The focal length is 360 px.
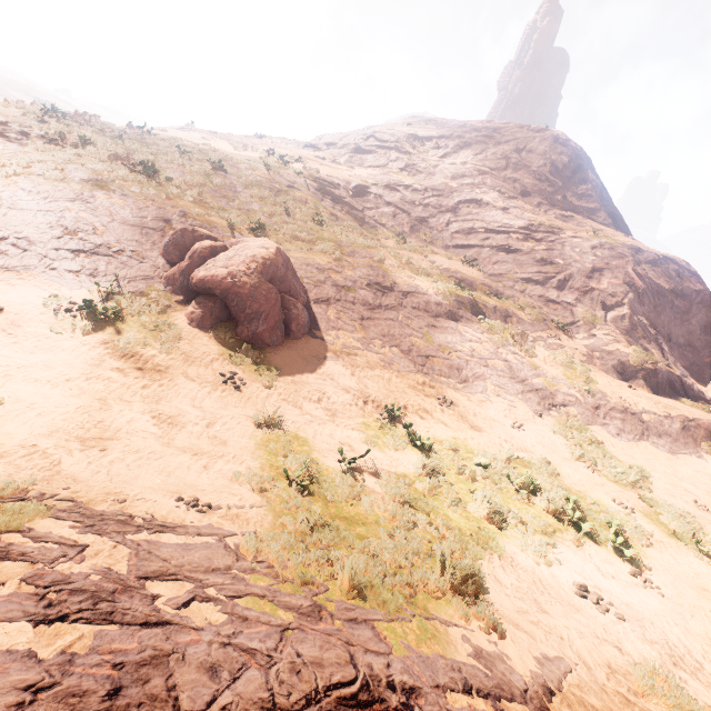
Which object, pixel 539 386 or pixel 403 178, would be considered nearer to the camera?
pixel 539 386

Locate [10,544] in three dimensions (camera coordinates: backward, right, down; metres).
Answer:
(-3.10, -3.01, 1.65)

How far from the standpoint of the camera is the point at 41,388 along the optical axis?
23.1 ft

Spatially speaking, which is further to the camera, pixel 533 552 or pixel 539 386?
pixel 539 386

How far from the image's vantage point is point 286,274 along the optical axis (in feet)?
41.0

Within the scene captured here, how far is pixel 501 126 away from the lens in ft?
142

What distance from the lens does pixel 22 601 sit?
238 cm

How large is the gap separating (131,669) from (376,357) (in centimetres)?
1104

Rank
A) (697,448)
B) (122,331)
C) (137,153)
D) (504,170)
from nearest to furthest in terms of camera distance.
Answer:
(122,331), (697,448), (137,153), (504,170)

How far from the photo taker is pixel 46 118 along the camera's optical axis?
57.0 feet

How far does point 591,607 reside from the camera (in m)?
5.55

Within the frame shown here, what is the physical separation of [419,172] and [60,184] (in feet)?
87.9

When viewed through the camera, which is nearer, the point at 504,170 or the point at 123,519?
the point at 123,519

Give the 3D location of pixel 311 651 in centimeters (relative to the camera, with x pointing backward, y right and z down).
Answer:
(-270, -33, 224)

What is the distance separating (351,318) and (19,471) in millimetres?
10326

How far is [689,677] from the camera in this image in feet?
15.9

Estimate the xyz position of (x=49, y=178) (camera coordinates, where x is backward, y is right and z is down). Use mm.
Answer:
(-12906, -11111, -6433)

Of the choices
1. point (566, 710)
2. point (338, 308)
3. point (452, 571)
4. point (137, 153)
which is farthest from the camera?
point (137, 153)

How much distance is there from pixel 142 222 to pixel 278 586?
13.8m

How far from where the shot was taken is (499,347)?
15688mm

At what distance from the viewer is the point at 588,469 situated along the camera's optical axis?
36.3 ft

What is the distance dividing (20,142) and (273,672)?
21832mm

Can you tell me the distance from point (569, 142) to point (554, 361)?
114 ft
